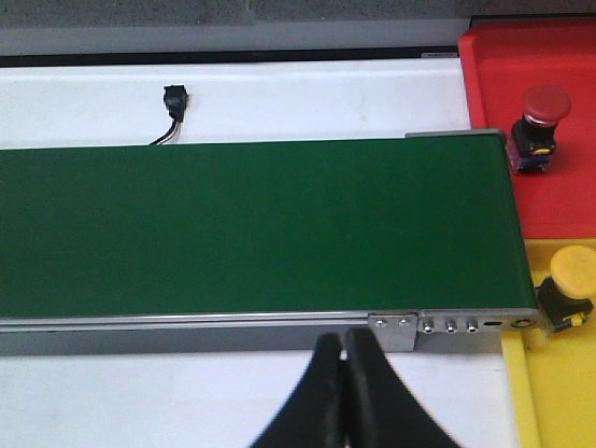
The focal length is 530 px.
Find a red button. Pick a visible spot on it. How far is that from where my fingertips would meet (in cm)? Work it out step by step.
Where the fingertips would meet: pixel (354, 374), depth ≈ 11.7 cm
Red button: pixel (545, 101), depth ≈ 42.3 cm
Forward = object depth − fingertip depth = 42.3 − 11.7 = 30.6 cm
Right of the fingertips ≈ 15.9 cm
Down from the fingertips ≈ -13.2 cm
Distance = √(forward² + right² + down²) = √(30.6² + 15.9² + (-13.2)²) = 36.9 cm
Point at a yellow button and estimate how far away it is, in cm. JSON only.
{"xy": [579, 270], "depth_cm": 34.5}
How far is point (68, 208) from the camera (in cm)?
40.1
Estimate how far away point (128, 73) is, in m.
0.58
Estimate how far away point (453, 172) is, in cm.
40.1
